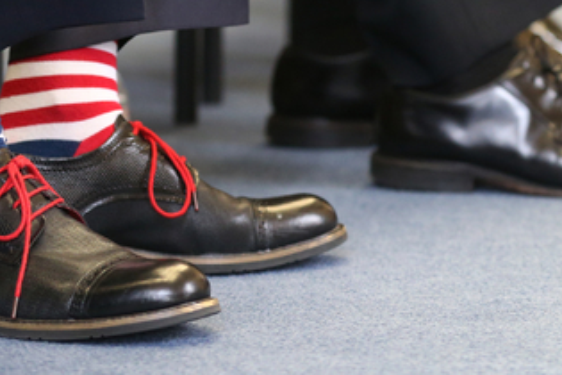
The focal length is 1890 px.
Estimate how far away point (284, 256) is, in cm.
161.4
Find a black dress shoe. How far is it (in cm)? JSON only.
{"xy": [15, 261], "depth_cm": 144.4}
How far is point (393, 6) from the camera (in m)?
1.815
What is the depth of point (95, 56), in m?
1.587
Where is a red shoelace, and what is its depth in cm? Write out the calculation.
Pixel: (24, 208)
Edge pixels: (15, 318), (22, 156)
Apparent size = √((22 − 15)² + (318 − 156)²) = 162 px
Actual size ≈ 12.6 cm
Depth = focal length × actual size / apparent size = 1890 × 12.6 / 162 = 147.0 cm
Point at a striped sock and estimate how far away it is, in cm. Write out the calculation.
Pixel: (61, 100)
Edge pixels: (6, 131), (115, 72)
Apparent size = √((115 − 6)² + (131 − 72)²) = 124 px
Actual size ≈ 10.3 cm
Depth = focal length × actual size / apparent size = 1890 × 10.3 / 124 = 157.0 cm
